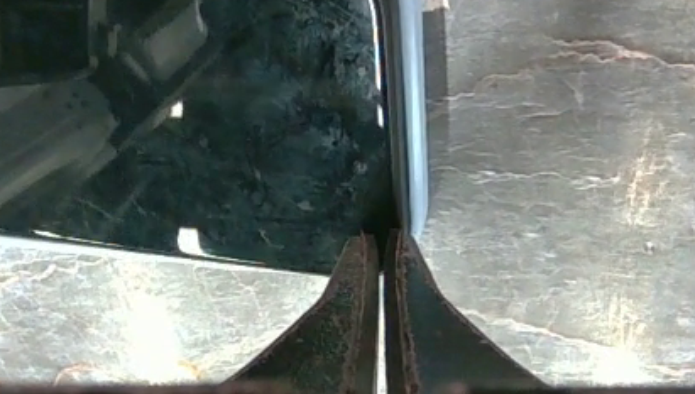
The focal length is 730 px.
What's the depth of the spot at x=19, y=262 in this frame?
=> 0.209 metres
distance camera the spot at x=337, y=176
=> 0.159 metres
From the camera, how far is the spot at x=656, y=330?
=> 0.164 metres
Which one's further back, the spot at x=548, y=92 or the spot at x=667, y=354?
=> the spot at x=667, y=354
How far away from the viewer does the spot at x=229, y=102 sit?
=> 0.157 metres
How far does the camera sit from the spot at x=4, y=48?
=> 0.166 metres
